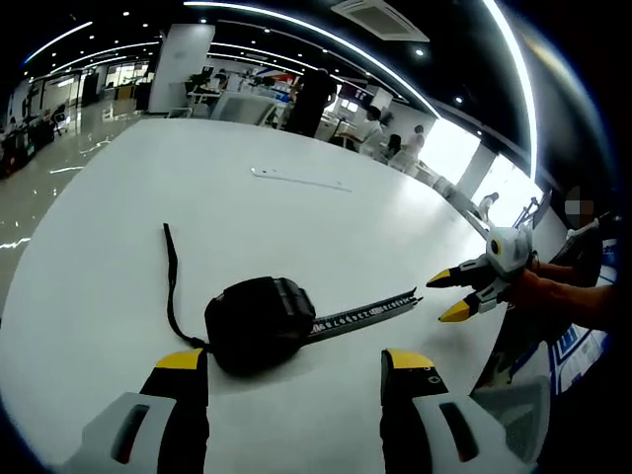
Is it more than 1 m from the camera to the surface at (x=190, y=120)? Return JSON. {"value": false}
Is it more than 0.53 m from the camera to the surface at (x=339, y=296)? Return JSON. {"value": false}
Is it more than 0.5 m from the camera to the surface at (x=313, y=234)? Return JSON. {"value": false}
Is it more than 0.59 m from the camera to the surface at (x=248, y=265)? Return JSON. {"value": false}
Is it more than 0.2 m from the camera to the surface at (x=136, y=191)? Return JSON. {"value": true}
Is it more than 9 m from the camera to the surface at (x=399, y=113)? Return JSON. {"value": false}
